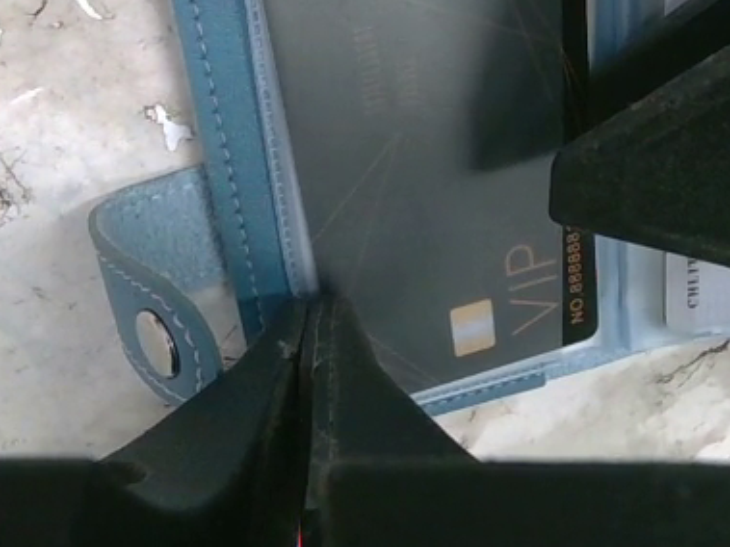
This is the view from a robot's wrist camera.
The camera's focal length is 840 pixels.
What's the as-the-crow-flies distance from the surface at (465, 72) to the surface at (719, 29) in cm? Roughly is fine. Best guess: 4 centimeters.
Find the distance between the surface at (521, 326) and the camera. In cm, please. Roughly is fine. I'd say 17 centimeters.
Let me know the depth of the surface at (253, 189). In cm, please. Roughly is fine. Roughly 14 centimeters.
From where this photo was taken, how far away is the surface at (719, 29) in cm? Roughly is fine. It's roughly 13 centimeters from the lens.
If I'm looking through this camera, how far away is the surface at (320, 309) in cm? Roughly is fine. 14 centimeters from the camera.
